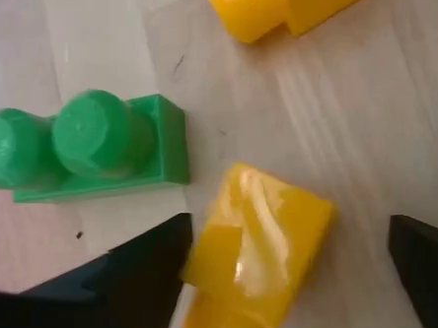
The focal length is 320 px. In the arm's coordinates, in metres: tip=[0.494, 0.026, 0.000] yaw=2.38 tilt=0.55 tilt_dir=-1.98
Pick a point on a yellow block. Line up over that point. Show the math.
Yellow block: pixel (255, 253)
Spot straight below the gripper: (295, 231)
Error right in the image ≈ -0.006 m
Error up in the image ≈ -0.005 m
Image right, in the arm's axes = (cos(yaw), sin(yaw)) = (cos(2.38), sin(2.38)) = (-0.724, 0.690)
Image up, in the arm's axes = (-sin(yaw), cos(yaw)) = (-0.690, -0.724)
Move = error right · image right + error up · image up = -0.006 · (-0.724, 0.690) + (-0.005) · (-0.690, -0.724) = (0.008, -0.001) m
Target = tip + move = (0.494, 0.026) + (0.008, -0.001) = (0.502, 0.025) m
Distance to move = √(0.008² + (-0.001)²) = 0.008 m
Lined up before moving (within 0.02 m)? 0.008 < 0.02, so yes
